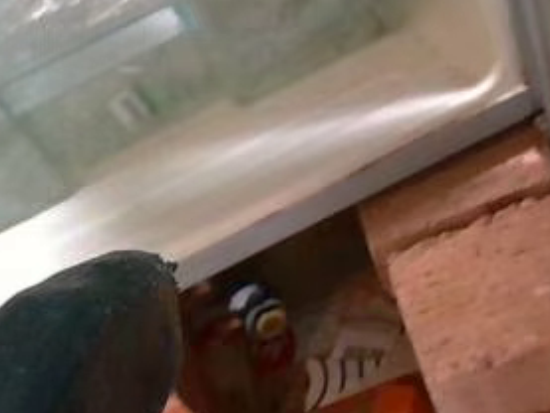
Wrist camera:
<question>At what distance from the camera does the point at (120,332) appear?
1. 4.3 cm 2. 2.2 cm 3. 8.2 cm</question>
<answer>3.</answer>
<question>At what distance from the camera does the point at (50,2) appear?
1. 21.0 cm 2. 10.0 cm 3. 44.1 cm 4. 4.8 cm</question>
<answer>3.</answer>
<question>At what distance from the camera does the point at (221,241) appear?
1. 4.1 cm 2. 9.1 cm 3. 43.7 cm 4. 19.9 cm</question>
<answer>3.</answer>
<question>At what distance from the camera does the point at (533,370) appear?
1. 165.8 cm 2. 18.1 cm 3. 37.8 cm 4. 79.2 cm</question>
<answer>3.</answer>
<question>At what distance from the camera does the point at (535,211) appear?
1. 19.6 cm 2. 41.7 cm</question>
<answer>2.</answer>
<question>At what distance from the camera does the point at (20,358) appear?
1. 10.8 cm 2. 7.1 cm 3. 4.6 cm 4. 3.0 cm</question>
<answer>2.</answer>
